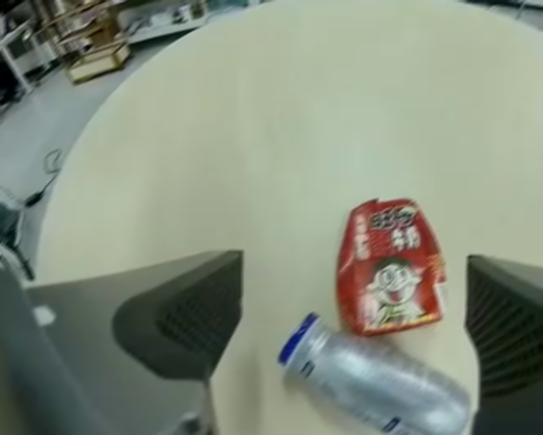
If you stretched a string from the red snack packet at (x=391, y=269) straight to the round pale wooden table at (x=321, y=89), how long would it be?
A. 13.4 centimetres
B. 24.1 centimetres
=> B
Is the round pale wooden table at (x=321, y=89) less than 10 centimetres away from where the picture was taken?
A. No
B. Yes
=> A
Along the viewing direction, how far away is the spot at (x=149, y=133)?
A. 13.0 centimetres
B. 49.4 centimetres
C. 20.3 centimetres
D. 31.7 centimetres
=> D
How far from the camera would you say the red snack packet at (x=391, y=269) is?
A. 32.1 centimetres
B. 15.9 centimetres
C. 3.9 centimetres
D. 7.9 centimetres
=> B
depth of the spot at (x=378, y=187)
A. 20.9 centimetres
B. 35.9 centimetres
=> A
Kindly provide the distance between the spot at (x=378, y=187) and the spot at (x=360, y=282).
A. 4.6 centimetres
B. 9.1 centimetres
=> B
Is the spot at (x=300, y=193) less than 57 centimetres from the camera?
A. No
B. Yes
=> B
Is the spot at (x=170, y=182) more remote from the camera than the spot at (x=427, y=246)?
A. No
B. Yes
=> B
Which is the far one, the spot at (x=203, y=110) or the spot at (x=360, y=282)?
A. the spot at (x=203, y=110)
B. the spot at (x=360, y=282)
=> A
